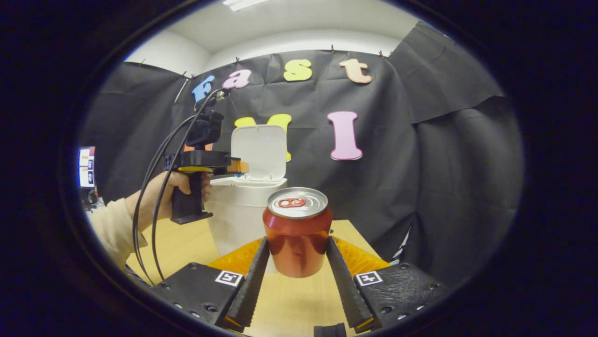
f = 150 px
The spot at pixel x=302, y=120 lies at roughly 78.1 cm from the camera.
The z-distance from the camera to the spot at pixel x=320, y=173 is 76.4 cm.
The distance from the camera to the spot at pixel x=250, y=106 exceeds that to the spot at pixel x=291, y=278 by 49.4 cm.
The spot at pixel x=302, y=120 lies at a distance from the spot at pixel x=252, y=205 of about 64.1 cm.
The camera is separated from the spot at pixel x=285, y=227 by 10.6 cm.
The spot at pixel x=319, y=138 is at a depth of 76.3 cm.
